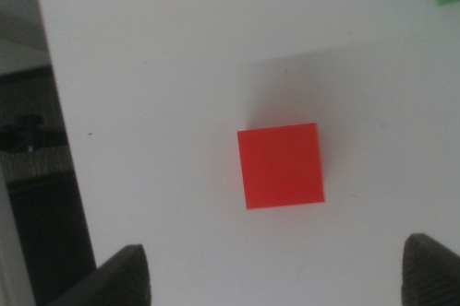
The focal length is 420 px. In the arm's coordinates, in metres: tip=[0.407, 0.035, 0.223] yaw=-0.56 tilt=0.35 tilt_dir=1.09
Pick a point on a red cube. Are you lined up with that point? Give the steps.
Red cube: at (282, 166)
Going straight down, the gripper lands at: (280, 204)
Gap right in the picture ≈ 0.002 m
Gap up in the picture ≈ 0.029 m
Picture right, in the arm's axes = (cos(yaw), sin(yaw)) = (cos(-0.56), sin(-0.56)) = (0.847, -0.531)
Picture up, in the arm's axes = (-sin(yaw), cos(yaw)) = (0.531, 0.847)
Move = gap right × picture right + gap up × picture up = 0.002 × (0.847, -0.531) + 0.029 × (0.531, 0.847) = (0.017, 0.024) m
Goal = tip + move = (0.407, 0.035) + (0.017, 0.024) = (0.424, 0.059) m
Length of the move = √(0.017² + 0.024²) = 0.029 m
Lined up (within 0.02 m)? 0.029 ≥ 0.02, so no
